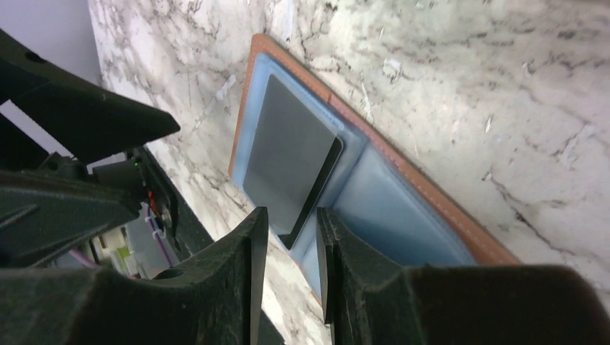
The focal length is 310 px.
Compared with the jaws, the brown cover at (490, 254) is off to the right.
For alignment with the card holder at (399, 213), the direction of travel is right.
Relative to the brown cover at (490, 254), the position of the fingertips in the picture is higher.
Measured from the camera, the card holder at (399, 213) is 11.6 cm away.
